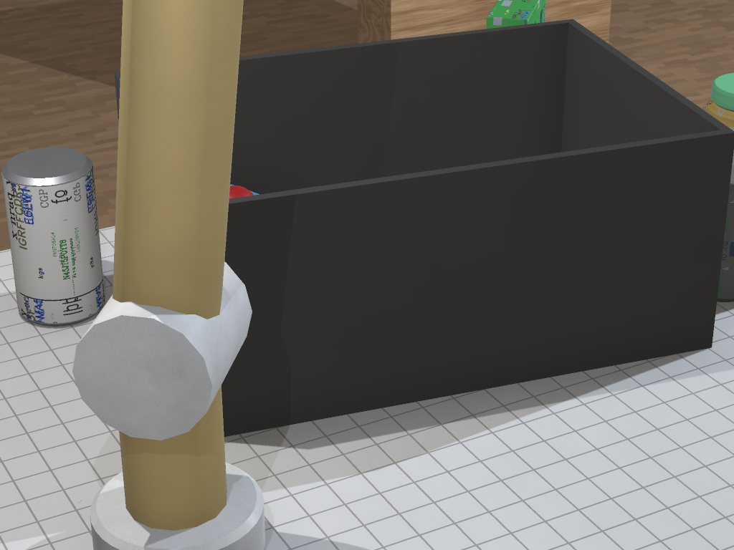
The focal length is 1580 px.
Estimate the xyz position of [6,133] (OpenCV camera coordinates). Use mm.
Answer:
(-716, -281, 3135)

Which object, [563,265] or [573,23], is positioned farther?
[573,23]

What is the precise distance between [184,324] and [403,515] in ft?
0.727

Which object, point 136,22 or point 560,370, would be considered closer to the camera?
point 136,22

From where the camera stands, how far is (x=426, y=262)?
3.433ft

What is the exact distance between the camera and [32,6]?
3.864 metres

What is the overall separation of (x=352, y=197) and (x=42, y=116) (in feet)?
7.609

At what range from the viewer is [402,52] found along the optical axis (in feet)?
4.118

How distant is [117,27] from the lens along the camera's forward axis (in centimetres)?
371.6

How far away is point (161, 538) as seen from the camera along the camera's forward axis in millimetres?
900

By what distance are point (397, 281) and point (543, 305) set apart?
114 millimetres

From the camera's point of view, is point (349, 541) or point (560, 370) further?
point (560, 370)

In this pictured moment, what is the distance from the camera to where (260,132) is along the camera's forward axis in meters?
1.246

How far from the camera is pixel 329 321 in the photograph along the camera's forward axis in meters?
1.042

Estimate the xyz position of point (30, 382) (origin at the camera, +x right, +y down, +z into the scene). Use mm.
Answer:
(-238, 76, 1120)

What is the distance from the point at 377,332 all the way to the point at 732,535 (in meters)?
0.265

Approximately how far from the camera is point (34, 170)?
1.148m
